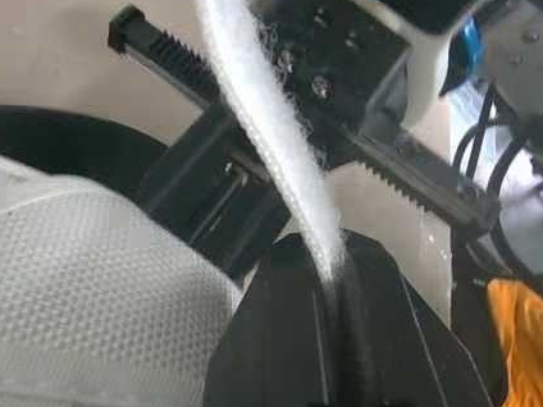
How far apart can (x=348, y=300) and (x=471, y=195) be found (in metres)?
0.06

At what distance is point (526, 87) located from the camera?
0.641ft

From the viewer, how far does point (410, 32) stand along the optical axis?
116 mm

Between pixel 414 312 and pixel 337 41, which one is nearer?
pixel 414 312

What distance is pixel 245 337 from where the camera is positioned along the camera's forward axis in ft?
0.21

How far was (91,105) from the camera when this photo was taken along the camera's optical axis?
0.18 metres

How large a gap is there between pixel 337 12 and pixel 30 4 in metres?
0.12

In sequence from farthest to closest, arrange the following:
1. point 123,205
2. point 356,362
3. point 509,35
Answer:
1. point 509,35
2. point 123,205
3. point 356,362

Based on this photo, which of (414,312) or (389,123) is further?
(389,123)

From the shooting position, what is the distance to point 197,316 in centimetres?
8.9

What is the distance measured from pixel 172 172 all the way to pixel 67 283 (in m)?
0.04

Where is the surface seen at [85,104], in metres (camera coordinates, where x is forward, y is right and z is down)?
(0.175, -0.064, -0.034)

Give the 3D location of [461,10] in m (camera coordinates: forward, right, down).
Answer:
(0.107, 0.040, -0.040)

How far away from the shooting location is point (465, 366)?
0.06 m

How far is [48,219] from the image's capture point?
0.270ft

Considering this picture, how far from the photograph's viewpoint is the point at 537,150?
0.22 metres

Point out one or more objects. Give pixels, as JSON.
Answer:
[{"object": "white strap", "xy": [249, 100]}]
